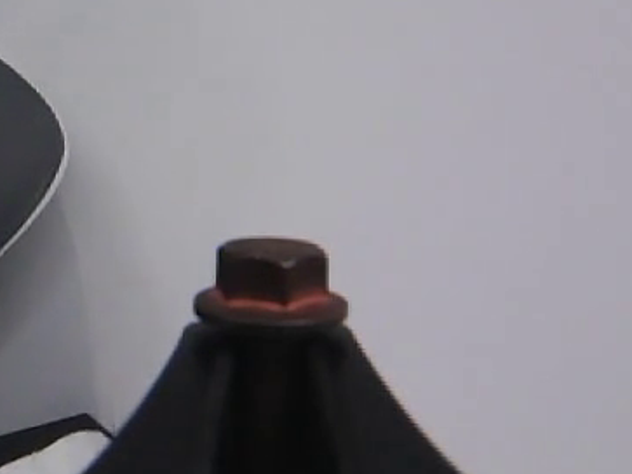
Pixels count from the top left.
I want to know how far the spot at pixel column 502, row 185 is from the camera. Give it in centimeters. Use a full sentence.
The spot at pixel column 502, row 185 has a depth from the camera of 71 cm.
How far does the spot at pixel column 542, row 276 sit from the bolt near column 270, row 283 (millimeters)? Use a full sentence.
A string stretched from the bolt near column 270, row 283 to the spot at pixel column 542, row 276 would measure 625 mm.
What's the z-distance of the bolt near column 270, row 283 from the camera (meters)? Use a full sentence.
Relative to the camera, the bolt near column 270, row 283 sits at a depth of 0.11 m.
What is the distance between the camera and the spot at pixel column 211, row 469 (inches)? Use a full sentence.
The camera sees the spot at pixel column 211, row 469 at a depth of 3 in.
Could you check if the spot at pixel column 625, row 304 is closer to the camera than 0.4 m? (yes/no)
no
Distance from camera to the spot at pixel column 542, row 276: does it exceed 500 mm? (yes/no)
yes
